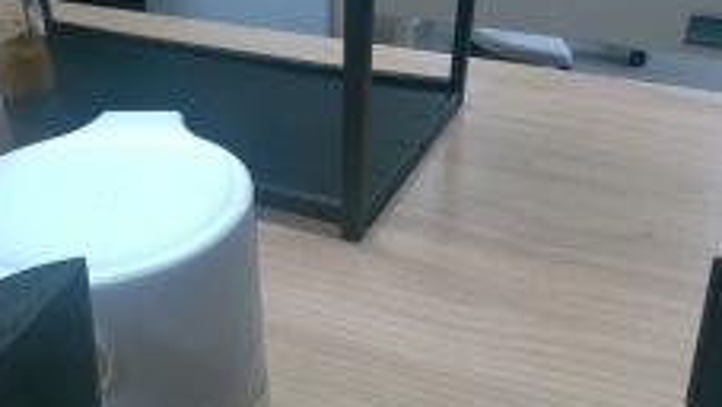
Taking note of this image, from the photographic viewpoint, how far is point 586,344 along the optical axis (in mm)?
335

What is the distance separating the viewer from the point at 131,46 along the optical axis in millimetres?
712

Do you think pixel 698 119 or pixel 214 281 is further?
pixel 698 119

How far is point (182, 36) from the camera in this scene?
0.771 metres

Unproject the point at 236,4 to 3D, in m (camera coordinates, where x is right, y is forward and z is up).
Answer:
(-0.352, 1.975, 0.559)

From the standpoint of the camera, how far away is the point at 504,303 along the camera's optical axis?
363 millimetres

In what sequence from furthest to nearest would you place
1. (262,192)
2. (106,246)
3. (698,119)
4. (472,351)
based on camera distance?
1. (698,119)
2. (262,192)
3. (472,351)
4. (106,246)

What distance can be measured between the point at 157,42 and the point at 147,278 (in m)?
0.619

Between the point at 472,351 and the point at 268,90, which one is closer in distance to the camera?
the point at 472,351

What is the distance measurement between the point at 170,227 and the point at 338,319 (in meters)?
0.216

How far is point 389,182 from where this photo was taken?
45.6 cm

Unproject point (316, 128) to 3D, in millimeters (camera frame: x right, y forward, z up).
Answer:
(-35, 533, 56)

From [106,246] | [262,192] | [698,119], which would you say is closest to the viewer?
[106,246]

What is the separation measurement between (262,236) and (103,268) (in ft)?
0.944

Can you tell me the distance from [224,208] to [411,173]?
1.147 ft

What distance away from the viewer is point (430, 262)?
1.295ft

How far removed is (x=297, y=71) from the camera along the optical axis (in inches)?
25.46

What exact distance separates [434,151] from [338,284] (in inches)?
7.17

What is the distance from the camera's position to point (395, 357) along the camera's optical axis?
325 millimetres

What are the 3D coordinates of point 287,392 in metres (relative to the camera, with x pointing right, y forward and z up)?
(-0.033, 0.303, -0.084)

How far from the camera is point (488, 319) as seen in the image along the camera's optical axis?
13.84 inches

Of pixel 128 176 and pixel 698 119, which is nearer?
pixel 128 176

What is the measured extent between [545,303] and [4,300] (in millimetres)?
319
